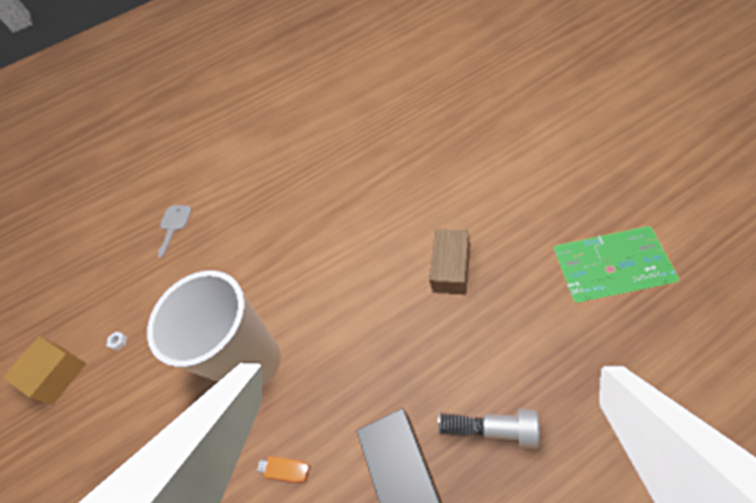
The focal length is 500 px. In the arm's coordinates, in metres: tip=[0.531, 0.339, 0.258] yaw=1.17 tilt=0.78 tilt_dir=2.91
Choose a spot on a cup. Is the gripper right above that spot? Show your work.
Cup: at (205, 324)
Going straight down, the gripper lands at: (469, 475)
Error right in the image ≈ -0.194 m
Error up in the image ≈ 0.100 m
Image right, in the arm's axes = (cos(yaw), sin(yaw)) = (cos(1.17), sin(1.17)) = (0.390, 0.921)
Image up, in the arm's axes = (-sin(yaw), cos(yaw)) = (-0.921, 0.390)
Move = error right · image right + error up · image up = -0.194 · (0.390, 0.921) + 0.100 · (-0.921, 0.390) = (-0.168, -0.140) m
Target = tip + move = (0.531, 0.339) + (-0.168, -0.140) = (0.363, 0.199) m
Length of the move = √((-0.168)² + (-0.140)²) = 0.219 m
Lined up (within 0.02 m)? 0.219 ≥ 0.02, so no
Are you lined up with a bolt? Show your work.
Bolt: at (494, 426)
Going straight down, the gripper lands at: (469, 475)
Error right in the image ≈ 0.020 m
Error up in the image ≈ 0.027 m
Image right, in the arm's axes = (cos(yaw), sin(yaw)) = (cos(1.17), sin(1.17)) = (0.390, 0.921)
Image up, in the arm's axes = (-sin(yaw), cos(yaw)) = (-0.921, 0.390)
Move = error right · image right + error up · image up = 0.020 · (0.390, 0.921) + 0.027 · (-0.921, 0.390) = (-0.017, 0.029) m
Target = tip + move = (0.531, 0.339) + (-0.017, 0.029) = (0.514, 0.368) m
Length of the move = √((-0.017)² + 0.029²) = 0.034 m
Lined up (within 0.02 m)? 0.034 ≥ 0.02, so no
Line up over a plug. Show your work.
Plug: at (284, 469)
Going straight down, the gripper lands at: (469, 475)
Error right in the image ≈ -0.130 m
Error up in the image ≈ 0.006 m
Image right, in the arm's axes = (cos(yaw), sin(yaw)) = (cos(1.17), sin(1.17)) = (0.390, 0.921)
Image up, in the arm's axes = (-sin(yaw), cos(yaw)) = (-0.921, 0.390)
Move = error right · image right + error up · image up = -0.130 · (0.390, 0.921) + 0.006 · (-0.921, 0.390) = (-0.056, -0.117) m
Target = tip + move = (0.531, 0.339) + (-0.056, -0.117) = (0.475, 0.222) m
Length of the move = √((-0.056)² + (-0.117)²) = 0.130 m
Lined up already (within 0.02 m)? 0.130 ≥ 0.02, so no
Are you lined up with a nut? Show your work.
Nut: at (114, 338)
Going straight down, the gripper lands at: (469, 475)
Error right in the image ≈ -0.307 m
Error up in the image ≈ 0.112 m
Image right, in the arm's axes = (cos(yaw), sin(yaw)) = (cos(1.17), sin(1.17)) = (0.390, 0.921)
Image up, in the arm's axes = (-sin(yaw), cos(yaw)) = (-0.921, 0.390)
Move = error right · image right + error up · image up = -0.307 · (0.390, 0.921) + 0.112 · (-0.921, 0.390) = (-0.223, -0.239) m
Target = tip + move = (0.531, 0.339) + (-0.223, -0.239) = (0.308, 0.100) m
Length of the move = √((-0.223)² + (-0.239)²) = 0.327 m
Lined up (within 0.02 m)? 0.327 ≥ 0.02, so no
